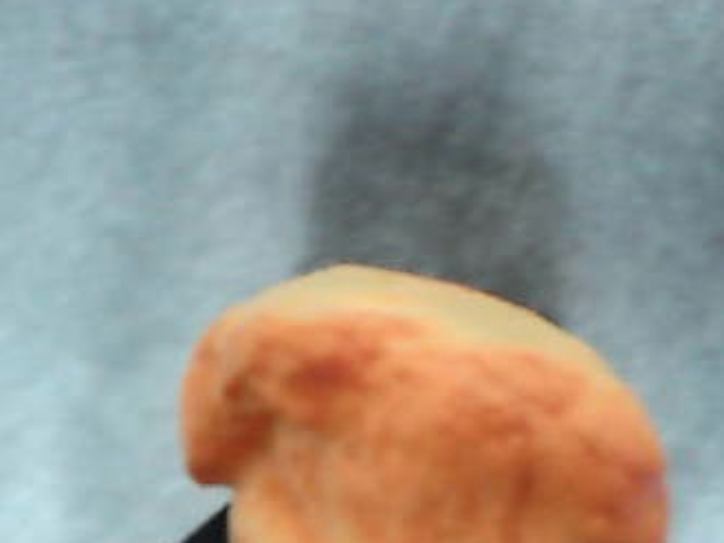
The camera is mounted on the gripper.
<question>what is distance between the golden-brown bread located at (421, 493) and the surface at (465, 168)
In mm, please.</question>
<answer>Approx. 50 millimetres</answer>
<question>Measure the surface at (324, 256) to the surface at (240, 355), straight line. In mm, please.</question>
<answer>Approx. 37 millimetres</answer>
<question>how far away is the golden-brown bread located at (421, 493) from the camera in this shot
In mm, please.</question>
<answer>Approx. 85 millimetres</answer>
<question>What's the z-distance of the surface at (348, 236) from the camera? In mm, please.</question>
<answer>Approx. 126 millimetres</answer>
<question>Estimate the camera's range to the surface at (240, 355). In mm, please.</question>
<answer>Approx. 92 millimetres</answer>
